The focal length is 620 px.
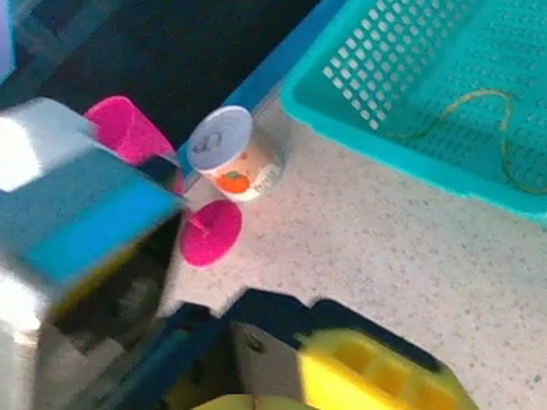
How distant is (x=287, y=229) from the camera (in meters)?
0.566

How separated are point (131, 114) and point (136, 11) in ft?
0.622

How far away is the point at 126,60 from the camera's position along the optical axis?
65.4cm

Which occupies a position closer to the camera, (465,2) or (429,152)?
(429,152)

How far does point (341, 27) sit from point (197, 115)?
27.0cm

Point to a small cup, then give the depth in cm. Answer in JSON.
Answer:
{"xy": [223, 152], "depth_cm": 57.3}

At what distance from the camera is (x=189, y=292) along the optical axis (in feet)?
1.936

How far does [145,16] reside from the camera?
2.100 ft

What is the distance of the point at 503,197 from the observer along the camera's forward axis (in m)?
0.346

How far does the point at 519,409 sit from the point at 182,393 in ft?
0.994

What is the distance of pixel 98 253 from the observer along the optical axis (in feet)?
0.337

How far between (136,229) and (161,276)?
0.027 meters

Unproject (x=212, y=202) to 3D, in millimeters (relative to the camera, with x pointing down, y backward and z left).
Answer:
(-2, -633, 63)

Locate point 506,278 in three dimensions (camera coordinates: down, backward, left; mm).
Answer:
(51, -435, -162)

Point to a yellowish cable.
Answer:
(503, 126)

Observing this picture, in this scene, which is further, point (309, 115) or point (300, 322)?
point (309, 115)

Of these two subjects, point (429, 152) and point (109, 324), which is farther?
point (429, 152)

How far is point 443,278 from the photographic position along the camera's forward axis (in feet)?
1.506

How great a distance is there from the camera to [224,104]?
74.1 cm
